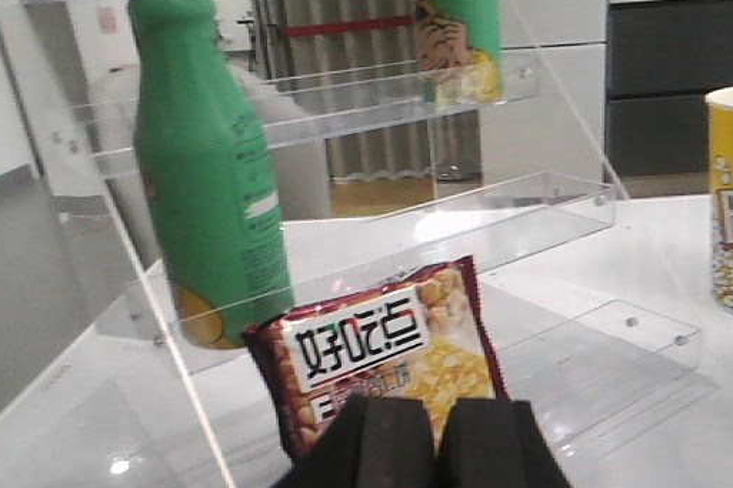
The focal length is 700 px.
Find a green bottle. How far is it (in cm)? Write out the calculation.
Position in the image: (199, 136)
Endpoints: (142, 174), (266, 144)
Apparent size = √((266 − 142)² + (174 − 144)²) = 128 px
Actual size ≈ 6.2 cm
Distance from the camera = focal length × actual size / apparent size = 700 × 6.2 / 128 = 33.9 cm
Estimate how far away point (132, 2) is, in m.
0.326
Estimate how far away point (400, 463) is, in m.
0.096
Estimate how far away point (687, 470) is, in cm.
42.0
